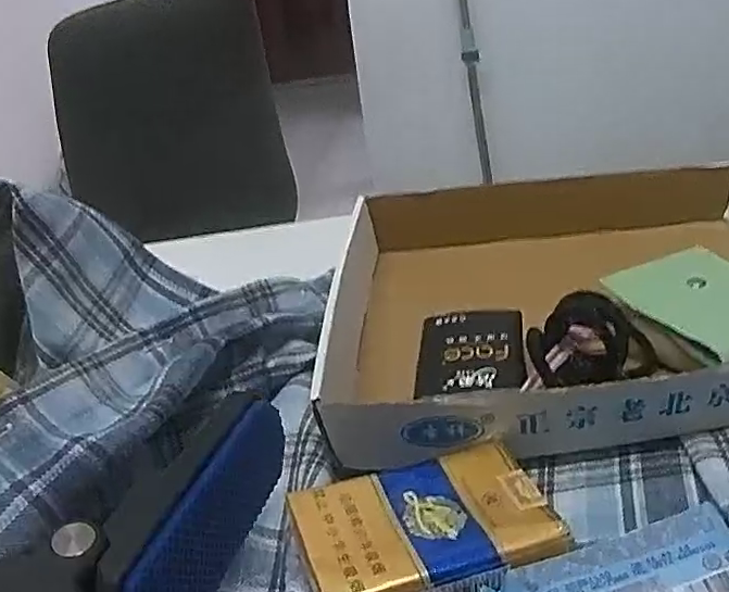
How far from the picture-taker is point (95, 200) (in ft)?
3.492

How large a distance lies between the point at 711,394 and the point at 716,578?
8.9cm

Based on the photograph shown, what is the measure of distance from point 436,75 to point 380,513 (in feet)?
4.259

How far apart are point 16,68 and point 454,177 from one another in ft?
5.186

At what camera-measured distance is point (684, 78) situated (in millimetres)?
1295

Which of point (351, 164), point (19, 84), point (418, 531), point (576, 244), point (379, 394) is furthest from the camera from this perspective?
point (351, 164)

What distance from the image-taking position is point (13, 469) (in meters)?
0.210

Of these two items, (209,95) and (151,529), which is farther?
(209,95)

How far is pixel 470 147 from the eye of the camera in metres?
1.463

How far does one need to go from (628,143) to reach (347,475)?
1.337m

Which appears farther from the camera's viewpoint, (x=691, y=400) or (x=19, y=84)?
(x=19, y=84)

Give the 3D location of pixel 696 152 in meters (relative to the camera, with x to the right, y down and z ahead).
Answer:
(0.763, -0.328, 1.381)

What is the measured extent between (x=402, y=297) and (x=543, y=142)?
1169mm

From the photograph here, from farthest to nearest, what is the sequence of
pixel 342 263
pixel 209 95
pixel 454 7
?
pixel 454 7, pixel 209 95, pixel 342 263

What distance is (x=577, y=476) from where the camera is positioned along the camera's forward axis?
0.253 meters

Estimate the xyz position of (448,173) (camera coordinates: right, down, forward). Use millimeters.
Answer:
(190, -281, 1507)

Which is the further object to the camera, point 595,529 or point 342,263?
point 342,263

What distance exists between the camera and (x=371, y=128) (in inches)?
58.15

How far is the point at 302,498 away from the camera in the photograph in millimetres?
229

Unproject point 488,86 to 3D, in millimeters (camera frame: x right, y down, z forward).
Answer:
(261, -455, 1385)

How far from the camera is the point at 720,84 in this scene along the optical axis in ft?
4.219

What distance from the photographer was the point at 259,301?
340 mm
